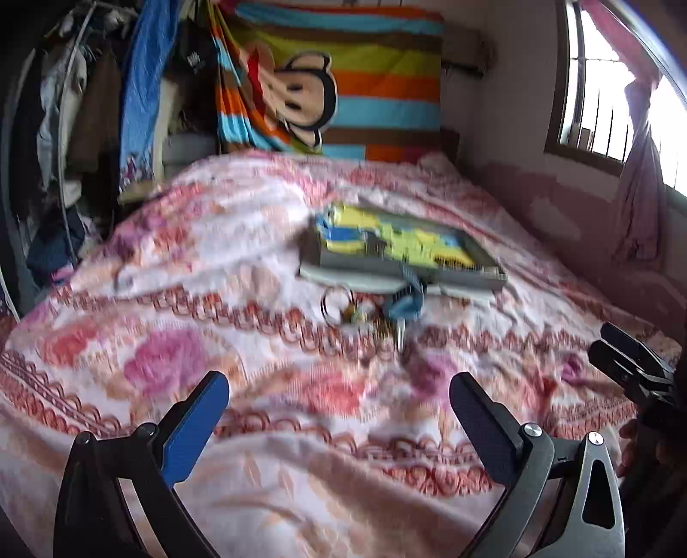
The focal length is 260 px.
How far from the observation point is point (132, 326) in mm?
213

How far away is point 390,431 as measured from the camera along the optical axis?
203 millimetres

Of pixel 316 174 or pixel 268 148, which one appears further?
pixel 268 148

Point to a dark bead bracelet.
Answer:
(451, 261)

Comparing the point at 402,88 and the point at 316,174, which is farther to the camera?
the point at 402,88

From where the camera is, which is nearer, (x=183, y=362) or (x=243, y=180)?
(x=183, y=362)

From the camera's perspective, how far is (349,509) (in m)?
0.130

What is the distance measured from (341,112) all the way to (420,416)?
173.7 centimetres

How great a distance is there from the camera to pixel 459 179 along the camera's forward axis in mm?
1382

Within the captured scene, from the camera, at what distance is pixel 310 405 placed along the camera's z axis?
197 mm

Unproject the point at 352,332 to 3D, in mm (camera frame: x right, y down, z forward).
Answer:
(16, 41, 331)

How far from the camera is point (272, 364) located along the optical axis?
251 mm

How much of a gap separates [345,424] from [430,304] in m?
0.261

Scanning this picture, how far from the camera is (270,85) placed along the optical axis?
115.1 cm

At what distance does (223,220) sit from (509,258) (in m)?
0.736

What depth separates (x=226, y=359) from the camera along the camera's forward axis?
23.1cm

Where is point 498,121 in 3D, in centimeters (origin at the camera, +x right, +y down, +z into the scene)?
(105.2, -117.9, 121.4)

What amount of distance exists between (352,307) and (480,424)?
0.919ft
